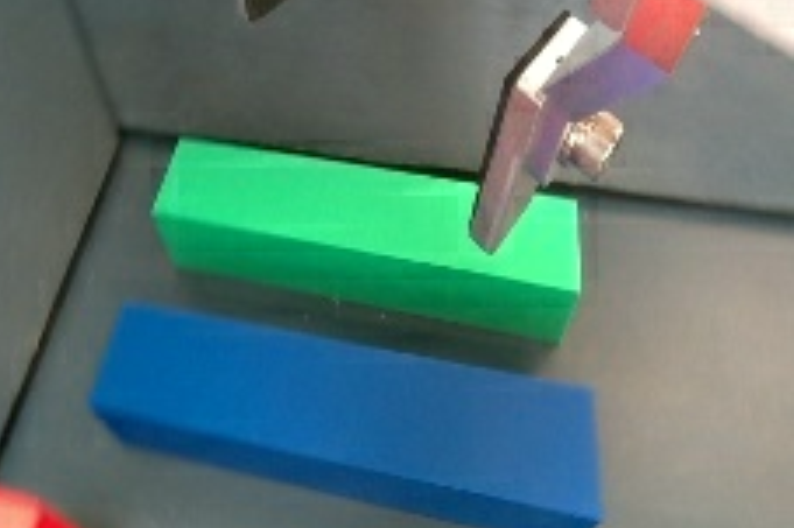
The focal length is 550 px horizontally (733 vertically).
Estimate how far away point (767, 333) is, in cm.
25.4
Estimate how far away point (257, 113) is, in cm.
31.8
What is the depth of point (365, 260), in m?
0.25
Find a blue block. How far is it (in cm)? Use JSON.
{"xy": [473, 445], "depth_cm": 20.4}
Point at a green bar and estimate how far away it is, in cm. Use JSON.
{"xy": [397, 239], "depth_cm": 24.9}
